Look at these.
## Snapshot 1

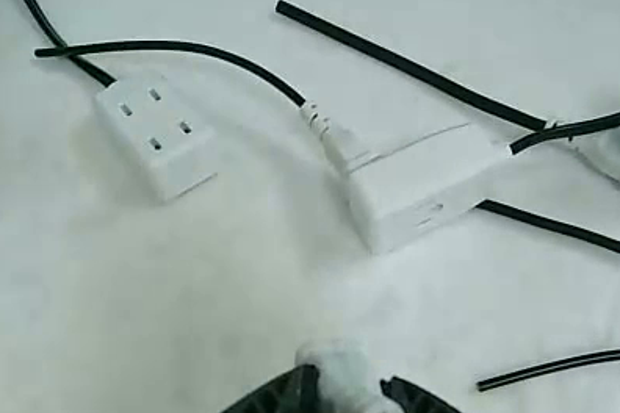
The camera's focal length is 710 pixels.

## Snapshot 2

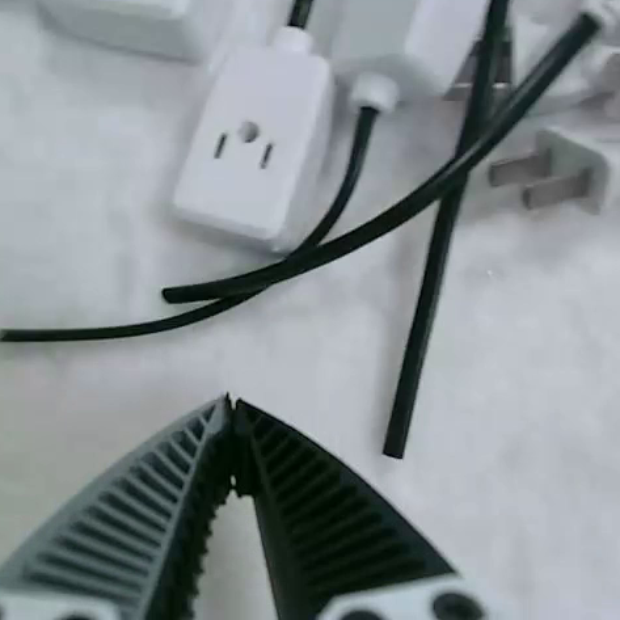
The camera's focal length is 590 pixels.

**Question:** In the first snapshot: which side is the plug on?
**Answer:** left

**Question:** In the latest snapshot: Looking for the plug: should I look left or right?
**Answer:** right

